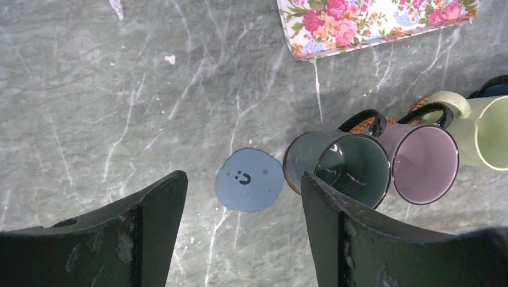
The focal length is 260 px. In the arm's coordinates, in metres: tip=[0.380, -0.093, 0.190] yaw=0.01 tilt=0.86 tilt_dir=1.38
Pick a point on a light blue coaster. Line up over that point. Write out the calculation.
Light blue coaster: at (249, 182)
Going straight down, the gripper lands at: (216, 151)
Gap right in the picture: about 0.043 m
Gap up in the picture: about -0.038 m
Picture right, in the arm's axes = (cos(yaw), sin(yaw)) = (cos(0.01), sin(0.01)) = (1.000, 0.010)
Picture up, in the arm's axes = (-sin(yaw), cos(yaw)) = (-0.010, 1.000)
Move = gap right * picture right + gap up * picture up = 0.043 * (1.000, 0.010) + (-0.038) * (-0.010, 1.000) = (0.043, -0.038) m
New position = tip + move = (0.380, -0.093) + (0.043, -0.038) = (0.423, -0.131) m
Distance to move = sqrt(0.043^2 + (-0.038)^2) = 0.057 m
Already lined up (within 0.02 m)? 0.057 >= 0.02, so no
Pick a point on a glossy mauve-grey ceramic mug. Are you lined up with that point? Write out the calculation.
Glossy mauve-grey ceramic mug: at (419, 144)
Going straight down, the gripper lands at: (216, 151)
Gap right in the picture: about 0.252 m
Gap up in the picture: about 0.012 m
Picture right, in the arm's axes = (cos(yaw), sin(yaw)) = (cos(0.01), sin(0.01)) = (1.000, 0.010)
Picture up, in the arm's axes = (-sin(yaw), cos(yaw)) = (-0.010, 1.000)
Move = gap right * picture right + gap up * picture up = 0.252 * (1.000, 0.010) + 0.012 * (-0.010, 1.000) = (0.252, 0.015) m
New position = tip + move = (0.380, -0.093) + (0.252, 0.015) = (0.632, -0.078) m
Distance to move = sqrt(0.252^2 + 0.015^2) = 0.252 m
Lined up (within 0.02 m)? 0.252 >= 0.02, so no
